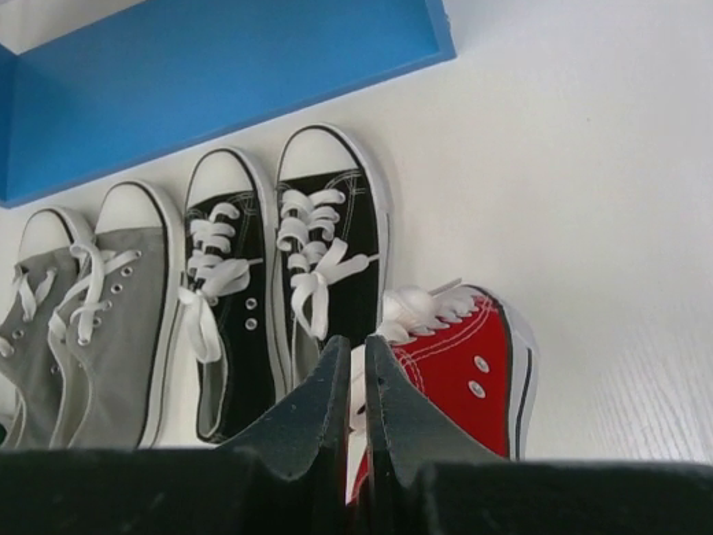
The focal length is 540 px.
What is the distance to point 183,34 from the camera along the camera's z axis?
56.8 centimetres

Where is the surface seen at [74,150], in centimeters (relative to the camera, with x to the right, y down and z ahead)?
(-29.8, -12.4, 57.4)

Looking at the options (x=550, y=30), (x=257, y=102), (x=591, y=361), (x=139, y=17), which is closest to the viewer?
(x=591, y=361)

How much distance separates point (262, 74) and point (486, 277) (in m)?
0.291

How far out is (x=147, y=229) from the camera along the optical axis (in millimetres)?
477

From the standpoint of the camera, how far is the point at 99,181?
22.23 inches

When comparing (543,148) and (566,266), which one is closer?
(566,266)

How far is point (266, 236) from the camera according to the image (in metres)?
0.447

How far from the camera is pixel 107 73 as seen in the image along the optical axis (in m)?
0.589

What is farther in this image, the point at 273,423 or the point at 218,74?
the point at 218,74

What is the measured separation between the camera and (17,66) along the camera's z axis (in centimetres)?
64.5

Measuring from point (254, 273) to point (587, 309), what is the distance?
250mm

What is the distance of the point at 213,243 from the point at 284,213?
0.059 metres

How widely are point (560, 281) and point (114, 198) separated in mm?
390

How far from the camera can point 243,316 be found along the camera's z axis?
1.361 feet

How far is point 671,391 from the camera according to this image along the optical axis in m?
0.345

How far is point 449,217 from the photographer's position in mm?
429

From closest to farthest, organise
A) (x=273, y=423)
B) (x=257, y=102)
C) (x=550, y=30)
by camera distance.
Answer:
(x=273, y=423)
(x=550, y=30)
(x=257, y=102)

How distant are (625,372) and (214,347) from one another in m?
0.280

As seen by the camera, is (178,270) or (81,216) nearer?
(178,270)

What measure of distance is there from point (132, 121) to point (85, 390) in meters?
0.281

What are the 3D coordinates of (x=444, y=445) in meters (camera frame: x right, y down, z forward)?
(0.013, 0.025, 0.076)

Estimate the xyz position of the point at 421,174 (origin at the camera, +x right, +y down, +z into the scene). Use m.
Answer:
(0.054, -0.077, 0.447)
